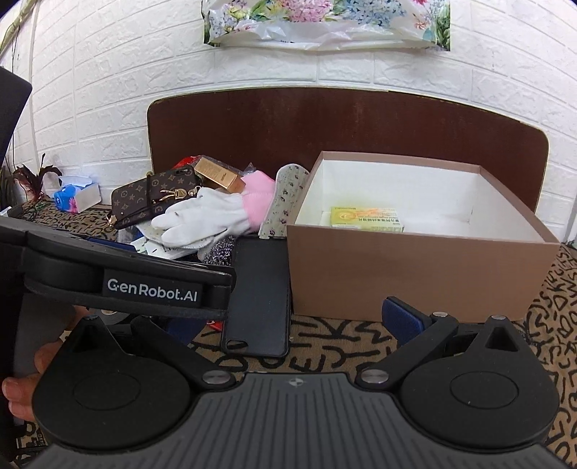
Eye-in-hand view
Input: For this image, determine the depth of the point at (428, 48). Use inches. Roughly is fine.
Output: 14
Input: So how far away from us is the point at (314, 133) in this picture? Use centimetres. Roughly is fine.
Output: 46
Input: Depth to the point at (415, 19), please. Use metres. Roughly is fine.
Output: 0.30
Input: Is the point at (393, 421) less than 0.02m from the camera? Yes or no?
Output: No.
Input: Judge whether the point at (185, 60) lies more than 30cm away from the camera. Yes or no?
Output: Yes.
